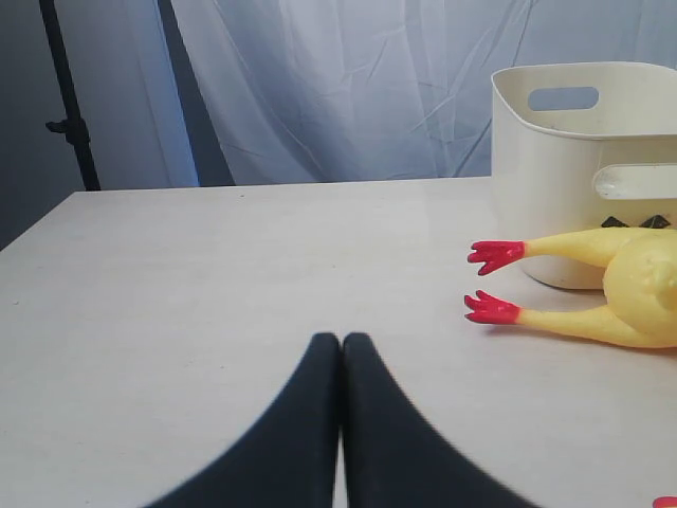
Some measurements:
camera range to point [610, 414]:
34.2 cm
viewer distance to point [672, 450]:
31.6 cm
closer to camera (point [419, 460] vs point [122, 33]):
point [419, 460]
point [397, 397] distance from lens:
8.8 cm
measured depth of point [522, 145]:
42.3 cm
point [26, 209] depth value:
104.4 cm
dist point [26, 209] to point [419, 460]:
116.0 cm
